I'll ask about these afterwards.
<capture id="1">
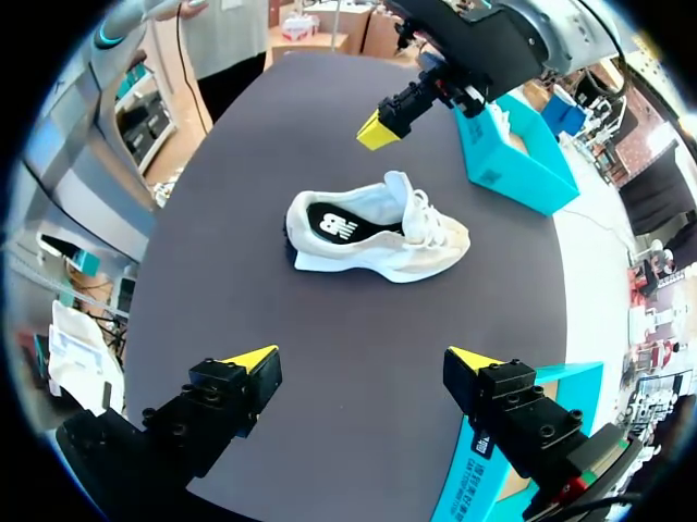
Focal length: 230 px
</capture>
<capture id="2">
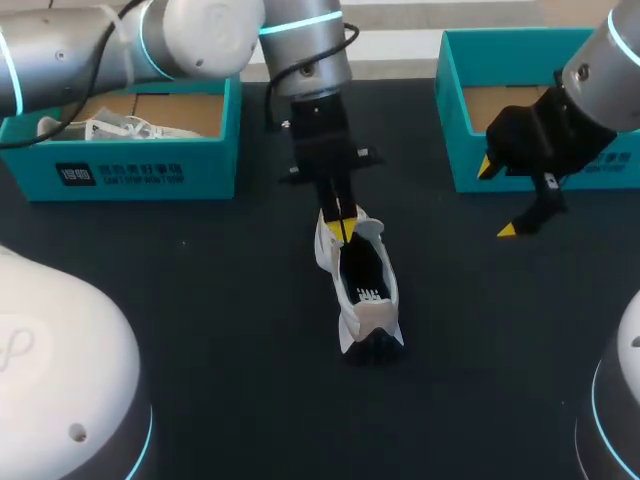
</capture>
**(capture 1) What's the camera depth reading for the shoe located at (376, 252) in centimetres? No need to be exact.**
29 cm

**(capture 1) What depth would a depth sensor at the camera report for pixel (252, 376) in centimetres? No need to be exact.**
7 cm

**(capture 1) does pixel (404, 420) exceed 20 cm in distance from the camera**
yes

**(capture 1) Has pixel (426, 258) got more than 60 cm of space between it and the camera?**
no

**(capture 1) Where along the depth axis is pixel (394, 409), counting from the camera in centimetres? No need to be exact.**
30 cm

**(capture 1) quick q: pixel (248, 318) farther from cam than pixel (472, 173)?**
no

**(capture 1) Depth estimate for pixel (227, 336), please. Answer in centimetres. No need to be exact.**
29 cm

